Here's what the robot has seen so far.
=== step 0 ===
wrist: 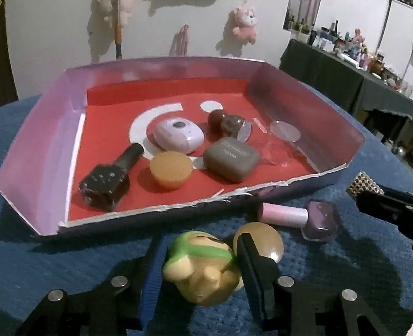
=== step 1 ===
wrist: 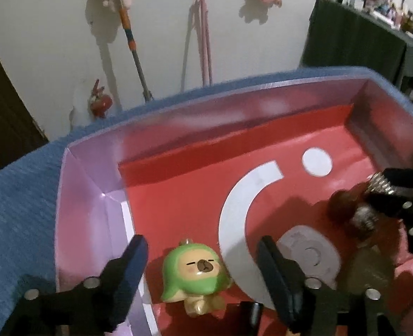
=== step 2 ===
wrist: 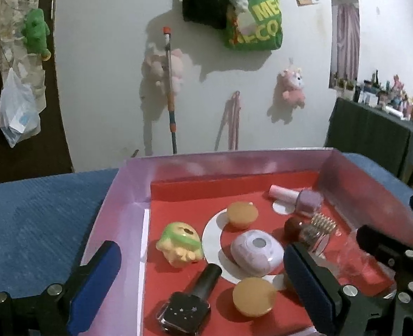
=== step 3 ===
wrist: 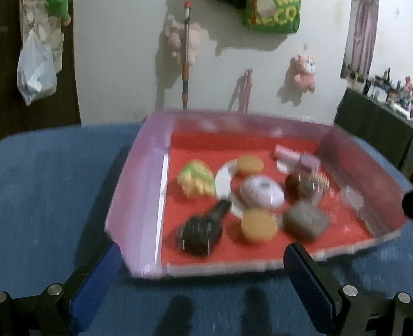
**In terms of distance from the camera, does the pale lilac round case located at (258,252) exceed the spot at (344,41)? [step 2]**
No

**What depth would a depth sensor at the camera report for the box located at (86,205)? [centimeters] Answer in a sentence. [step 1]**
Measured from the camera, the box located at (86,205) is 14.2 cm away.

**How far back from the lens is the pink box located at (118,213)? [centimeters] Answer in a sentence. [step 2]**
The range from the camera to the pink box located at (118,213) is 21.4 cm.

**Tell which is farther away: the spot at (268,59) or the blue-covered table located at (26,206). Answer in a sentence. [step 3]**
Comparing the spot at (268,59) with the blue-covered table located at (26,206), the object at greater depth is the spot at (268,59).

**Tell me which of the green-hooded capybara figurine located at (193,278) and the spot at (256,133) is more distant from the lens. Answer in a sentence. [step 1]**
Given the green-hooded capybara figurine located at (193,278) and the spot at (256,133), the farther one from the lens is the spot at (256,133).

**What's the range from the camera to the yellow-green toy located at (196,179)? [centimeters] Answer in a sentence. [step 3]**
Seen from the camera, the yellow-green toy located at (196,179) lies at a depth of 23.6 cm.

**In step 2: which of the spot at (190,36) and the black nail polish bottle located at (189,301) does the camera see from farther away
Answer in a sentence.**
Between the black nail polish bottle located at (189,301) and the spot at (190,36), the one that lies farther from the camera is the spot at (190,36).

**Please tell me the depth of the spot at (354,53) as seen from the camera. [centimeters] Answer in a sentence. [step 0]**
The z-distance from the camera to the spot at (354,53) is 127.5 cm.

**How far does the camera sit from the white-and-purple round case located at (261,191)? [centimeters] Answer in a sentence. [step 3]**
Measured from the camera, the white-and-purple round case located at (261,191) is 23.4 cm away.

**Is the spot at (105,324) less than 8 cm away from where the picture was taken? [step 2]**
No

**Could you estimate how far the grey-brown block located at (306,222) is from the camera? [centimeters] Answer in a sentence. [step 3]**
The z-distance from the camera to the grey-brown block located at (306,222) is 20.8 cm.

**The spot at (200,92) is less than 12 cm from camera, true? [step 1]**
No

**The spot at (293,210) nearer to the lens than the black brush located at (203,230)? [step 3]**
No

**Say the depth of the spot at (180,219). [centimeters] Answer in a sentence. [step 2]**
By my estimate, the spot at (180,219) is 26.4 cm from the camera.

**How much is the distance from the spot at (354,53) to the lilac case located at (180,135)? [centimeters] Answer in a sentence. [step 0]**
distance from the spot at (354,53) to the lilac case located at (180,135) is roughly 184.7 cm

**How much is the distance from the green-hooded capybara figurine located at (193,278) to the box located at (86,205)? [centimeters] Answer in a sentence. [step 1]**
The estimated distance from the box located at (86,205) to the green-hooded capybara figurine located at (193,278) is 9.4 cm.

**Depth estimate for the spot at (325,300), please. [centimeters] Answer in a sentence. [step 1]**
The spot at (325,300) appears at a camera distance of 5.9 cm.

